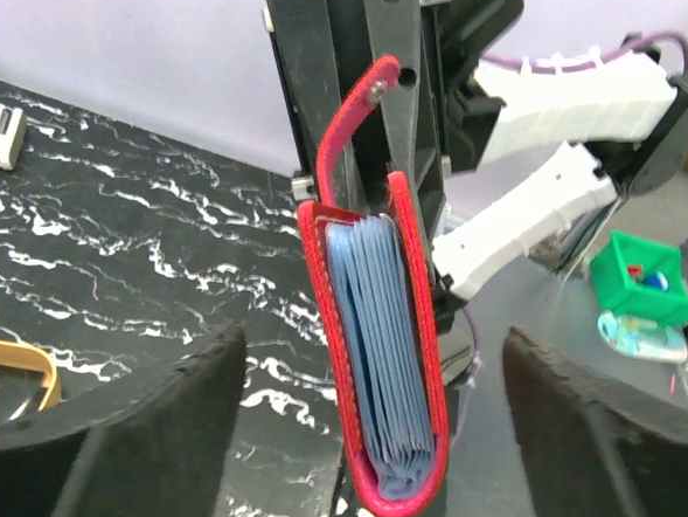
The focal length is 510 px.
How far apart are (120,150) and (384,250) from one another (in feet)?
2.455

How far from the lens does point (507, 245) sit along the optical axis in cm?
51.1

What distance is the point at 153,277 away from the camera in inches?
24.96

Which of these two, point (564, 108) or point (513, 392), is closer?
point (513, 392)

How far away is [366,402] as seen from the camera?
0.114 m

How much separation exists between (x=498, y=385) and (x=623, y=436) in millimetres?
626

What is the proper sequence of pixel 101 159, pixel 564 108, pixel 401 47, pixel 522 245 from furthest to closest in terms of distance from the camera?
pixel 101 159 > pixel 522 245 > pixel 564 108 > pixel 401 47

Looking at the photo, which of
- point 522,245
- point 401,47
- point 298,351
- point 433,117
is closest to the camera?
point 401,47

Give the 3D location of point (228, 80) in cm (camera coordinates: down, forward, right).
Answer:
(-26.3, 76.3, -16.8)

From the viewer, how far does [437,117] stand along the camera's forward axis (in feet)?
0.793

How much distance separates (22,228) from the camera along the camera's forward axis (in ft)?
2.075

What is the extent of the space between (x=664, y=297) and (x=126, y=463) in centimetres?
88.2

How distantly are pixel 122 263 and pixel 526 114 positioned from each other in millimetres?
498

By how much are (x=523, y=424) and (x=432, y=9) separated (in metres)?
0.176

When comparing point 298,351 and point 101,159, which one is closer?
point 298,351

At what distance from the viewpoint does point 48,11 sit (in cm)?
74.9

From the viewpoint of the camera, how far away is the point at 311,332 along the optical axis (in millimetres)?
639

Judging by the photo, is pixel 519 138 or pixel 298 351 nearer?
pixel 519 138

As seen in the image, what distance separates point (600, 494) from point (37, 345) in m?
0.590

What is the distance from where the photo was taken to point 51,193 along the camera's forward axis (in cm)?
67.8

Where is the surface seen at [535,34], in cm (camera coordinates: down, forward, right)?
(-28.8, 63.7, 24.8)

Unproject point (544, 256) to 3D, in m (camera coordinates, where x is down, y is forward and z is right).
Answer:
(-0.003, 0.845, 0.347)

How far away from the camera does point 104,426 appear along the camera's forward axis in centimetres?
7.5
